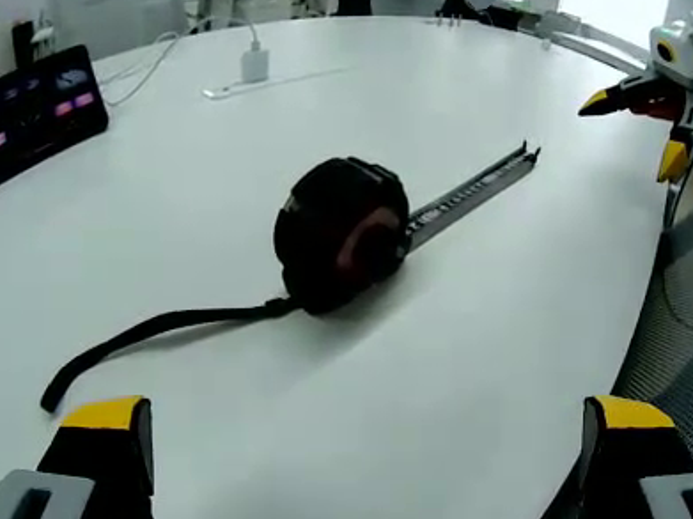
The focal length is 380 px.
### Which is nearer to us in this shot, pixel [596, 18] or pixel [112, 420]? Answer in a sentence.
Pixel [112, 420] sits closer.

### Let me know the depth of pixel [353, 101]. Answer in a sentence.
I'd estimate 0.503 m.

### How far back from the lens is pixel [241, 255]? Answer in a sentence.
Pixel [241, 255] sits about 0.269 m away.

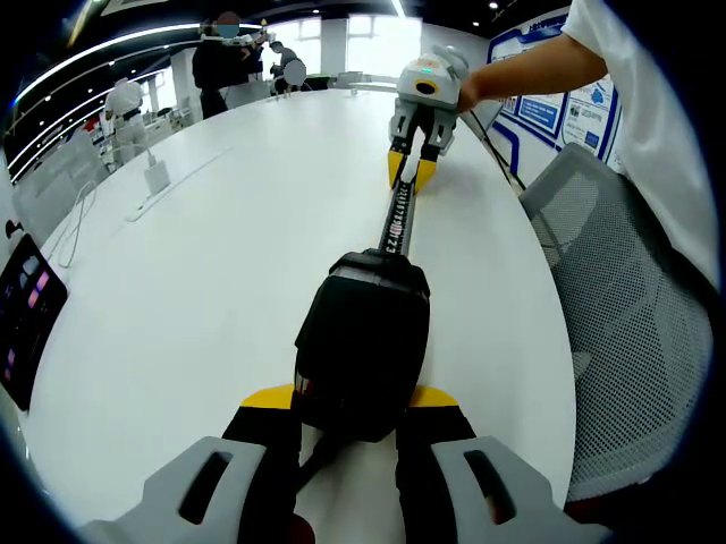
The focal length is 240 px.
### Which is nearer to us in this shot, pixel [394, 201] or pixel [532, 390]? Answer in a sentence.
Pixel [532, 390] sits closer.

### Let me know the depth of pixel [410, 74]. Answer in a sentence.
I'd estimate 0.193 m.

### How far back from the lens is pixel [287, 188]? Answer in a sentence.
Pixel [287, 188] sits about 0.291 m away.

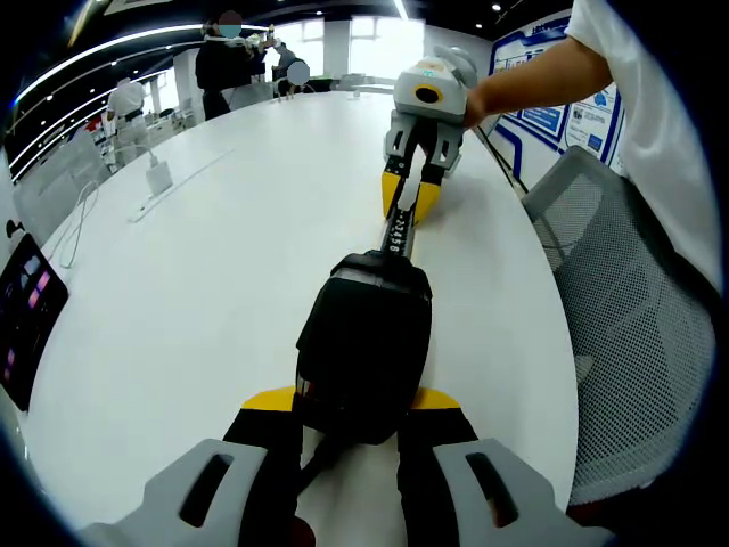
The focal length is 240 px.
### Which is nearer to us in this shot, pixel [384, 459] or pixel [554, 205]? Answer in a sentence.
Pixel [384, 459] sits closer.

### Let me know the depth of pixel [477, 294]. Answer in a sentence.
I'd estimate 0.192 m.

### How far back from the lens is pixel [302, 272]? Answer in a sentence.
Pixel [302, 272] sits about 0.198 m away.

